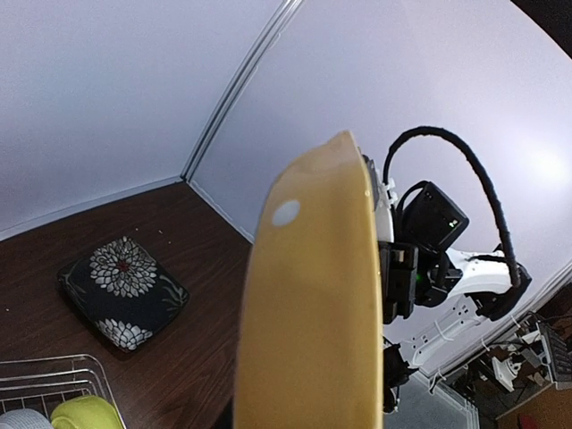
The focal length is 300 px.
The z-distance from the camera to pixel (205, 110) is 76.1 centimeters.
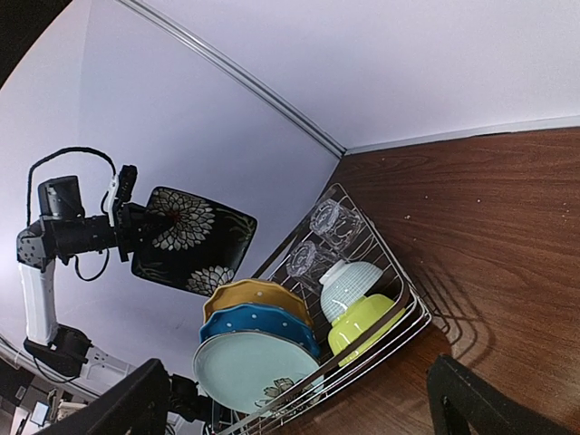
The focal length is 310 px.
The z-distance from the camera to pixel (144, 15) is 66.8 centimeters.
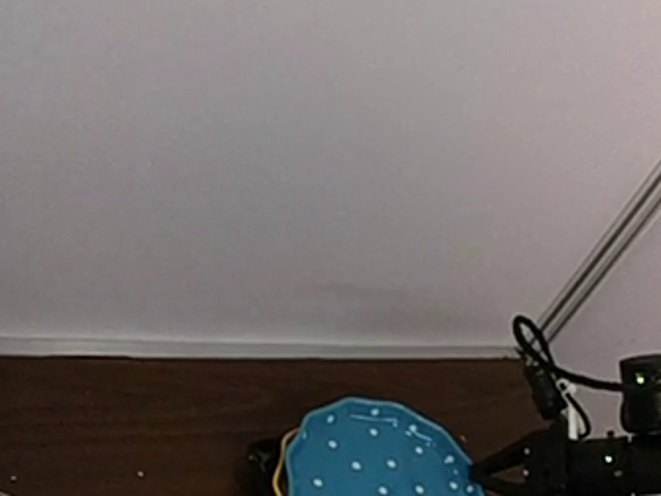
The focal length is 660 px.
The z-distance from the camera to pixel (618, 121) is 75.0 centimeters.
